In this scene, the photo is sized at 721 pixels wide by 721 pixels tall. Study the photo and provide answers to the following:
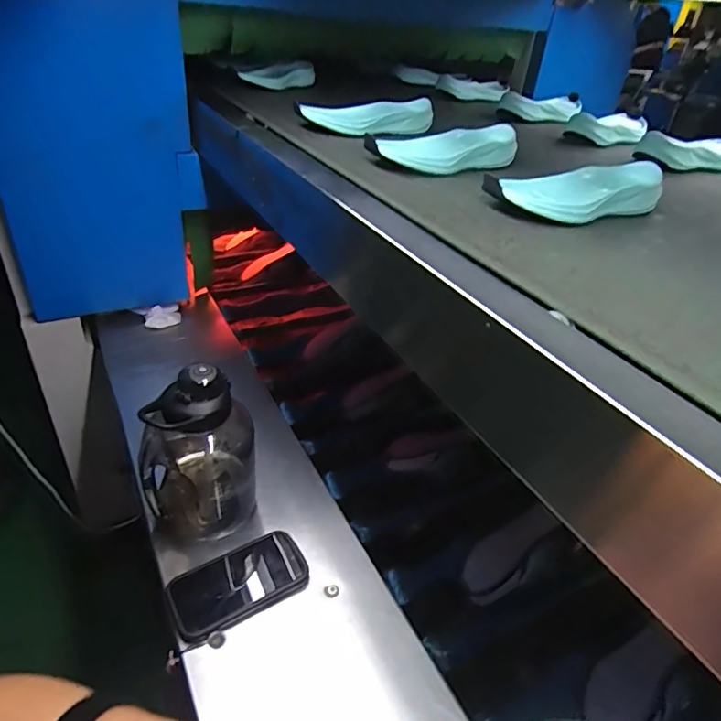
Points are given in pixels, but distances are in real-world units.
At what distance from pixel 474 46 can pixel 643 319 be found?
106.6 centimetres

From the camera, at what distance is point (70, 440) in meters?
1.30

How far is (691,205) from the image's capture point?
63.4 centimetres

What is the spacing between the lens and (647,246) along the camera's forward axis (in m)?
0.51

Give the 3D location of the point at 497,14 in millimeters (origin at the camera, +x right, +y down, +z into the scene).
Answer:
(293, -743, 1119)

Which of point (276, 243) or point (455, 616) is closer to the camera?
point (455, 616)

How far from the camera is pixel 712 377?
31.7 centimetres

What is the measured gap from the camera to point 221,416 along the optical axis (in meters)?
0.59

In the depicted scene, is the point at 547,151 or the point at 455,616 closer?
the point at 455,616

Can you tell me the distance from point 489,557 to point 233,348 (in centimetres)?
69.9

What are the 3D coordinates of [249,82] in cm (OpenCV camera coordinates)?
(-21.8, -54.5, 102.4)

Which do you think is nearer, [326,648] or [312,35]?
[326,648]

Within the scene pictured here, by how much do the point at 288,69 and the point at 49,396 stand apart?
897 millimetres

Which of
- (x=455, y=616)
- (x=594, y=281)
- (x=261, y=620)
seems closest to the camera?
(x=594, y=281)

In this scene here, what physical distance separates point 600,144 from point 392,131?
0.37m

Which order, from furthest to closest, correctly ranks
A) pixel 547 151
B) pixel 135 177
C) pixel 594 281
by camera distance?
pixel 135 177 > pixel 547 151 > pixel 594 281

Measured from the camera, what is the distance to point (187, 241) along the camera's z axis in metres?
1.12

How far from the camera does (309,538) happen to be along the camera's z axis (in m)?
0.68

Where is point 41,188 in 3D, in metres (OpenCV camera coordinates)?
(-0.636, -0.342, 1.041)

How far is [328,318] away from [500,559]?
2.359ft

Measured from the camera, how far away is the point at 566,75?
49.95 inches

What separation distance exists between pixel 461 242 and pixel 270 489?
17.80 inches

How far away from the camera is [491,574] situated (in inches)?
26.82
